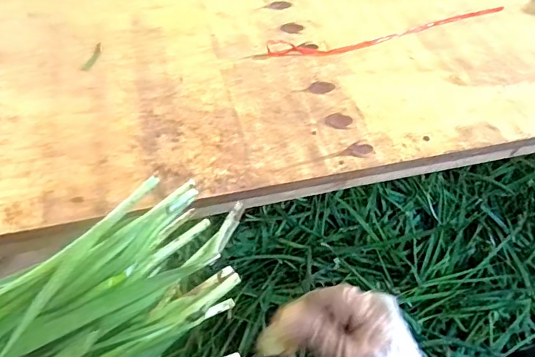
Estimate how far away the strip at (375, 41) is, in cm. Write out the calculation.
Opposite edges: (266, 46), (501, 11)
Physical size ~ 28.4 cm
Apparent size = sqrt((501 - 266)**2 + (46 - 11)**2) = 238 px
Focal length ~ 470 px
Distance = focal length * physical size / apparent size = 470 * 28.4 / 238 = 56.1 cm
